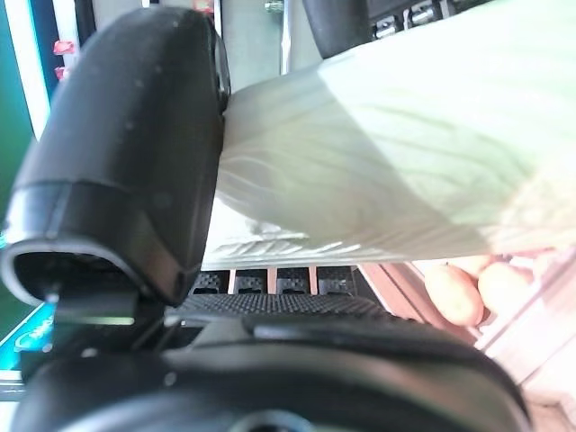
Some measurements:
(1) Which has the larger distance to the camera, pixel 409,178 or pixel 36,237? Reply in plain English.
Solution: Comparing pixel 36,237 and pixel 409,178, the more distant object is pixel 409,178.
